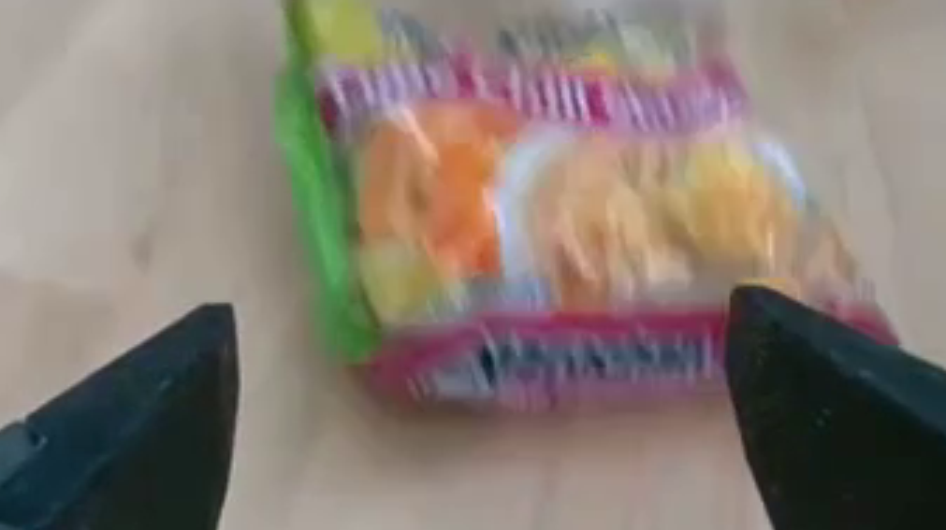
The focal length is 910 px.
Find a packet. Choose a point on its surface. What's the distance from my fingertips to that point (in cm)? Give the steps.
Where the fingertips would meet: pixel (468, 351), depth ≈ 10.9 cm
Packet: pixel (545, 186), depth ≈ 19.0 cm
Ahead = object depth − fingertip depth = 19.0 − 10.9 = 8.1 cm
Right of the fingertips ≈ 2.4 cm
Down from the fingertips ≈ -2.1 cm
Straight-line distance = √(ahead² + right² + down²) = √(8.1² + 2.4² + (-2.1)²) = 8.7 cm
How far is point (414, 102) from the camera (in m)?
0.197
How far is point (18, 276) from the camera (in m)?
0.191
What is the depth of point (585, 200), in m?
0.190
